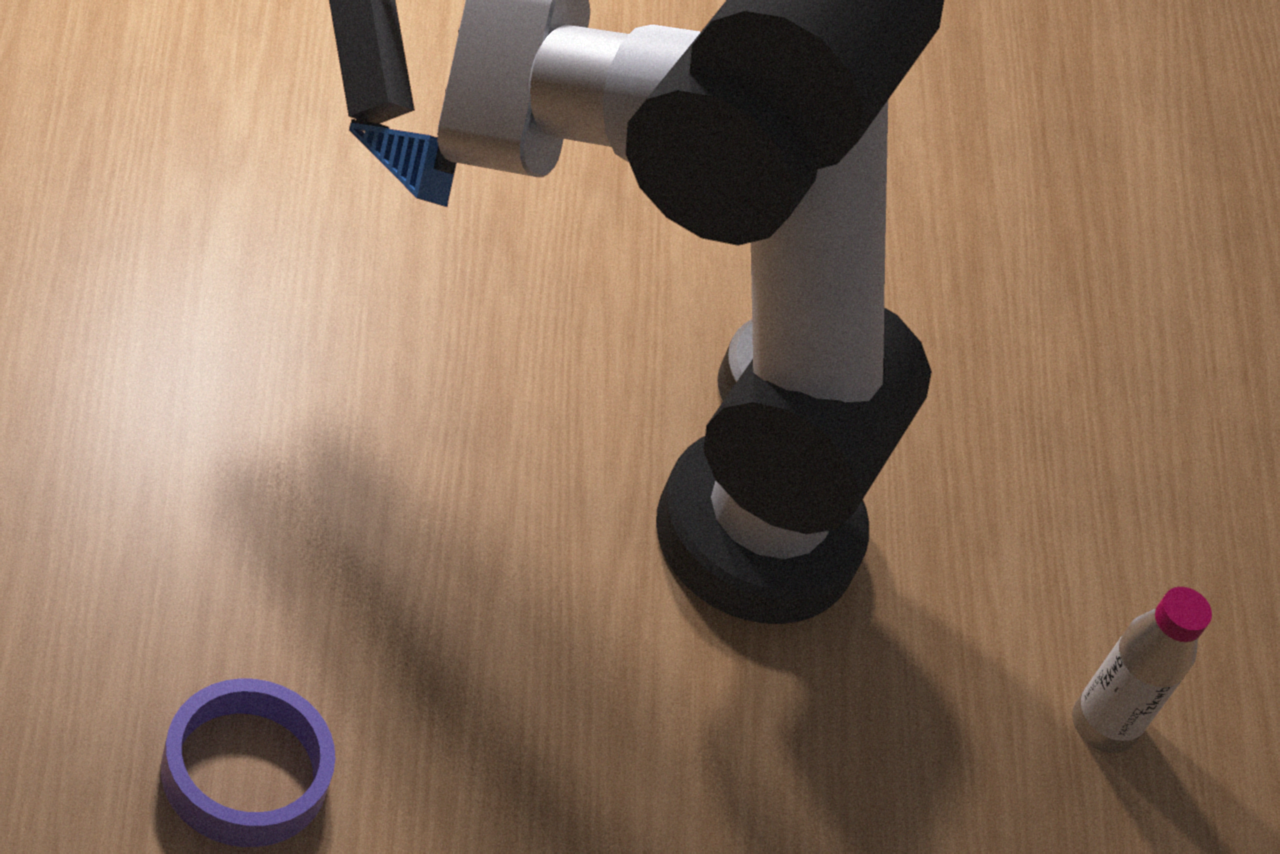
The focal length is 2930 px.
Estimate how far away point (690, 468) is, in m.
1.775
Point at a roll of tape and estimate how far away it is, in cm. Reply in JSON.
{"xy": [266, 706], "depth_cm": 162.9}
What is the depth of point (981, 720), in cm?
176.1
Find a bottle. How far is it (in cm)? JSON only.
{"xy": [1142, 671], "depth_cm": 170.5}
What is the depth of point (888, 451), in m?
1.682
